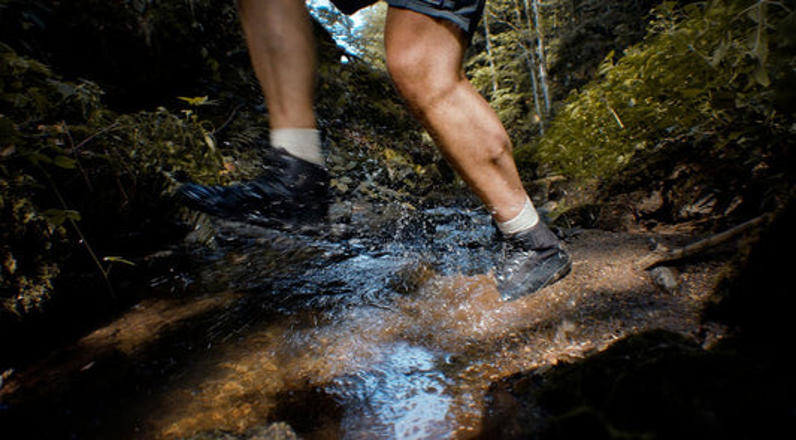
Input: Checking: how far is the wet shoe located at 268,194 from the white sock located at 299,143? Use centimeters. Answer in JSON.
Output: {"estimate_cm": 12.5}
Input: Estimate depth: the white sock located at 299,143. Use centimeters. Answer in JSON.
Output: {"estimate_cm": 72.4}
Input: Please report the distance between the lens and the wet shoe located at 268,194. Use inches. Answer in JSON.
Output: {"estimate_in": 30.0}
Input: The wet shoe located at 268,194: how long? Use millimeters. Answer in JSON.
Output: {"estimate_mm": 291}
